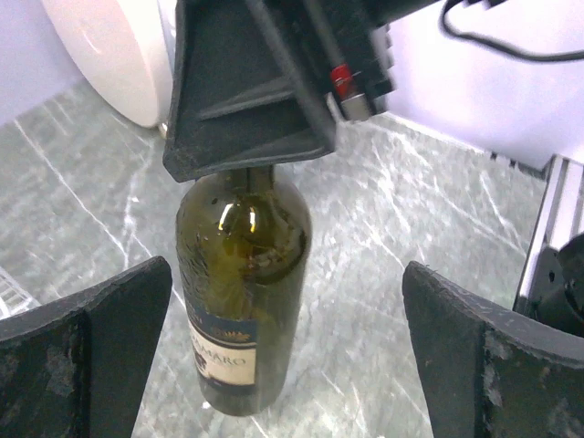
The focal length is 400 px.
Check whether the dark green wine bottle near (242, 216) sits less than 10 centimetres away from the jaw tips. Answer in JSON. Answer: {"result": true}
